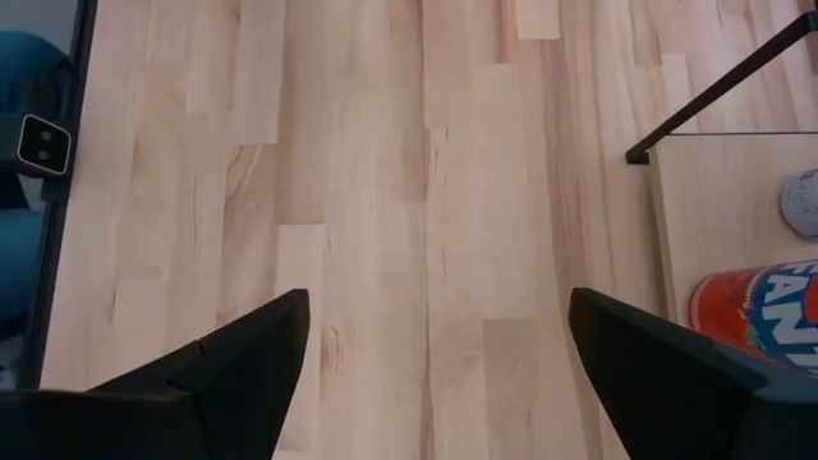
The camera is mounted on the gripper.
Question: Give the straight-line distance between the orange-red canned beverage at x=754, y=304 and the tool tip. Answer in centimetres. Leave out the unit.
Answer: 23.8

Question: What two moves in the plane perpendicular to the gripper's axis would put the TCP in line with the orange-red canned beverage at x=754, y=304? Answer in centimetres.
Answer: 19.5 to the right, 7.0 down

